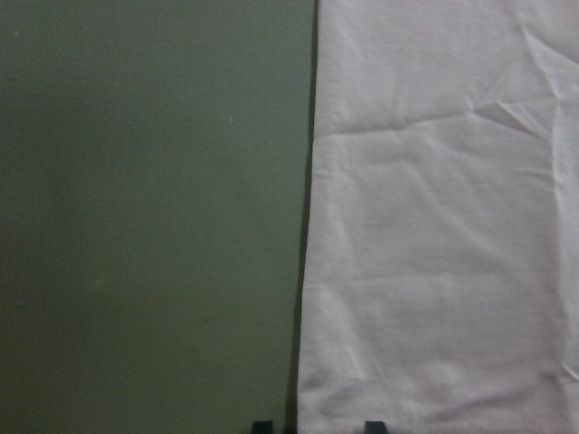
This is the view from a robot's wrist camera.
Q1. What's the distance from my viewpoint to the point at (111, 191)? Use a full sentence.
A1. The photo places the point at (111, 191) at a depth of 16.1 cm.

Q2. What's the distance from my viewpoint to the point at (454, 286)? Use a full sentence.
A2. The photo places the point at (454, 286) at a depth of 16.8 cm.

Q3. What's the distance from my viewpoint to the point at (200, 191)? Use a full sentence.
A3. The photo places the point at (200, 191) at a depth of 16.5 cm.

Q4. What's the distance from my viewpoint to the point at (51, 265)? Use a full sentence.
A4. The photo places the point at (51, 265) at a depth of 15.6 cm.

Q5. What's the distance from my viewpoint to the point at (473, 159)? Use a full sentence.
A5. The photo places the point at (473, 159) at a depth of 17.7 cm.

Q6. What's the distance from my viewpoint to the point at (289, 107)? Use a full sentence.
A6. The photo places the point at (289, 107) at a depth of 17.3 cm.

Q7. How far from the camera would you say the point at (109, 33) is? Use a full sentence.
A7. Seen from the camera, the point at (109, 33) lies at a depth of 17.0 cm.

